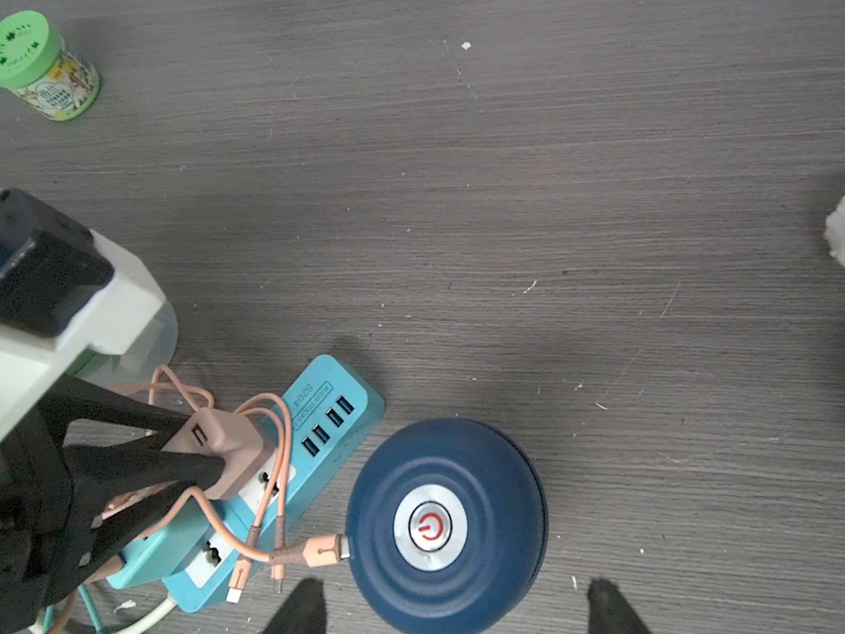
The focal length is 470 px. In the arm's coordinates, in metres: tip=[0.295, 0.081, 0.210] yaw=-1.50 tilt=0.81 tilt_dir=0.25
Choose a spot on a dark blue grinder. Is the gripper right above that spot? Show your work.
Dark blue grinder: at (447, 528)
Going straight down, the gripper lands at: (520, 559)
Offset right in the image ≈ -0.027 m
Offset up in the image ≈ 0.009 m
Image right, in the arm's axes = (cos(yaw), sin(yaw)) = (cos(-1.50), sin(-1.50)) = (0.071, -0.997)
Image up, in the arm's axes = (-sin(yaw), cos(yaw)) = (0.997, 0.071)
Move = offset right × image right + offset up × image up = -0.027 × (0.071, -0.997) + 0.009 × (0.997, 0.071) = (0.007, 0.028) m
Target = tip + move = (0.295, 0.081) + (0.007, 0.028) = (0.302, 0.109) m
Length of the move = √(0.007² + 0.028²) = 0.029 m
Lined up (within 0.02 m)? 0.029 ≥ 0.02, so no
